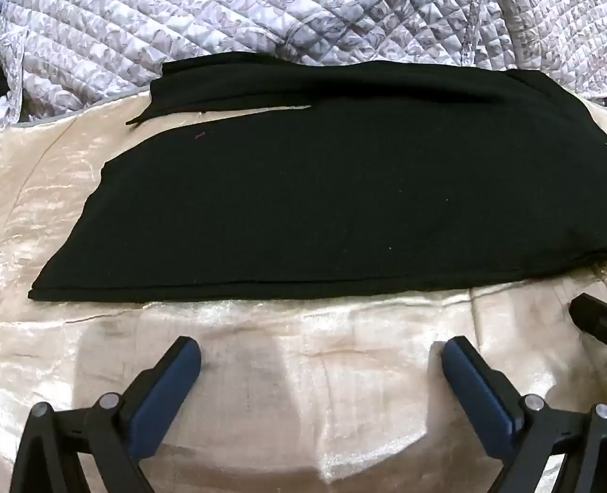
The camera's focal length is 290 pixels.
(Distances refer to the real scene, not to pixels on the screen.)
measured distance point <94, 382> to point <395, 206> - 17.4 centimetres
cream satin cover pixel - <277, 378>
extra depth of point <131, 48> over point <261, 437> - 19.8 centimetres
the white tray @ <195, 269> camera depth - not in view
